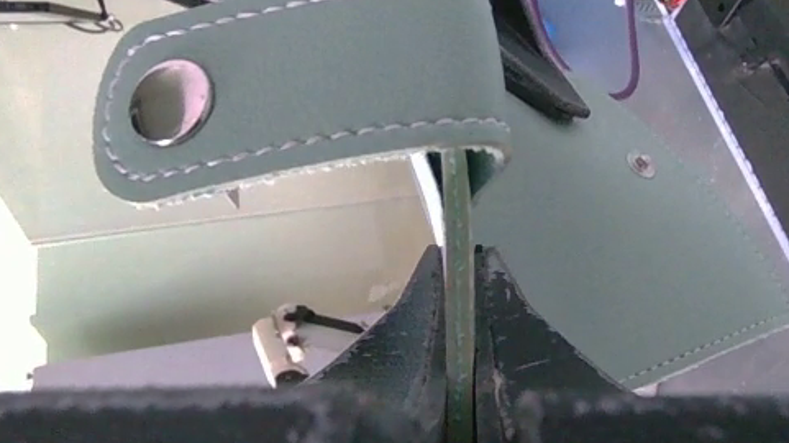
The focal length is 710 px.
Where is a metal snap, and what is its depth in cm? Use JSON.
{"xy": [171, 100], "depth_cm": 8.4}
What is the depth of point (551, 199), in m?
0.169
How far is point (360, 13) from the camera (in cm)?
8.4
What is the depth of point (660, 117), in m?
0.571
